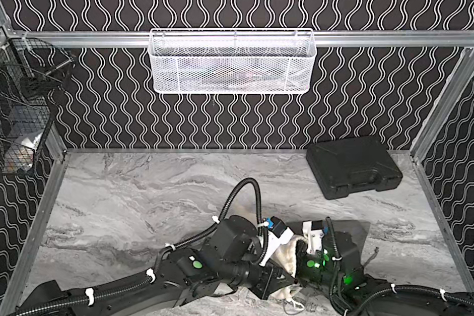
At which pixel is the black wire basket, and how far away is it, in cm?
(19, 75), 97.9 cm
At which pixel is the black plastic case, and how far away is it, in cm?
(340, 168), 110.7 cm
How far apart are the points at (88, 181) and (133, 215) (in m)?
0.200
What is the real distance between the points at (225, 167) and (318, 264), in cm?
50.5
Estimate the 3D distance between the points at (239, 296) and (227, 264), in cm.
29.0
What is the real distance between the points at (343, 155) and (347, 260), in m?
0.536
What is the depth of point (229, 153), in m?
1.228
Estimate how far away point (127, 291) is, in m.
0.513
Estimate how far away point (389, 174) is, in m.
1.099
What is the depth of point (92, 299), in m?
0.468
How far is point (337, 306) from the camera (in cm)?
70.5
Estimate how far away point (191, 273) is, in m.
0.597
